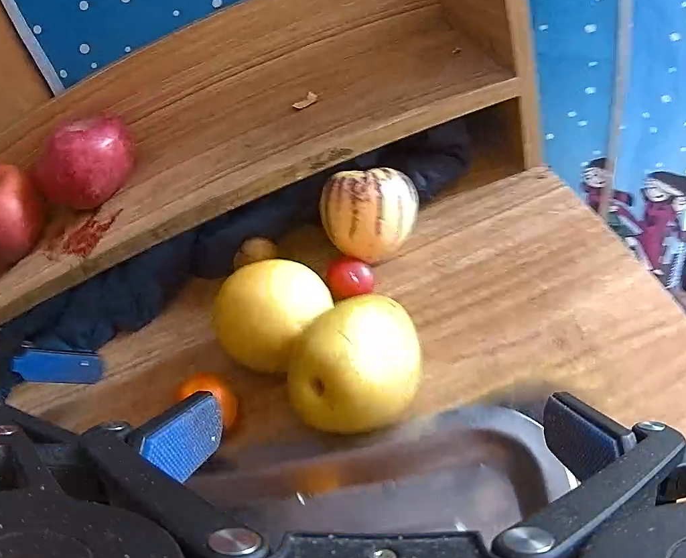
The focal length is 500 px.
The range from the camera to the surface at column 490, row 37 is 0.263 meters.
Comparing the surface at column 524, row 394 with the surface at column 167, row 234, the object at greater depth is the surface at column 167, row 234.
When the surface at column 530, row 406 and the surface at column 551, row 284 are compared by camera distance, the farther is the surface at column 551, row 284.
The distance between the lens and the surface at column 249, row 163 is 0.274 meters.
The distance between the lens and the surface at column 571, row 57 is 0.338 meters.
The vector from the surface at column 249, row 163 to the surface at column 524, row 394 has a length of 0.188 meters.
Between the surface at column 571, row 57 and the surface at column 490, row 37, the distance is 0.124 meters.
